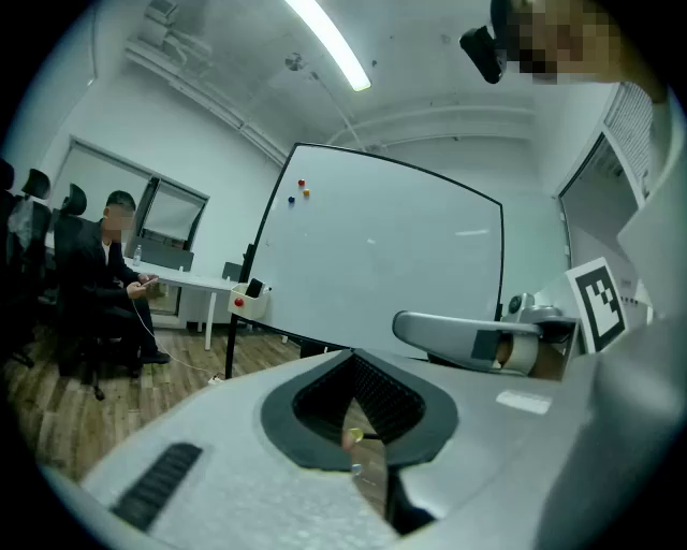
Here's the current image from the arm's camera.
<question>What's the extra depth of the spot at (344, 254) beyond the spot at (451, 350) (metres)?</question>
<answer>0.561</answer>
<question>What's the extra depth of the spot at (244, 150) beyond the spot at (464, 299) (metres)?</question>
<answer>1.173</answer>
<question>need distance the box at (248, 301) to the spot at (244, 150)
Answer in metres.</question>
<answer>2.549</answer>
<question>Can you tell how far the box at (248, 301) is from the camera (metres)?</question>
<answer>0.520</answer>
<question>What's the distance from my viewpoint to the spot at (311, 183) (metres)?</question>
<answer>0.668</answer>
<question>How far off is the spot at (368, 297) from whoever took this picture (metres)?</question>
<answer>0.626</answer>
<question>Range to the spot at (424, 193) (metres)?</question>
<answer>0.667</answer>
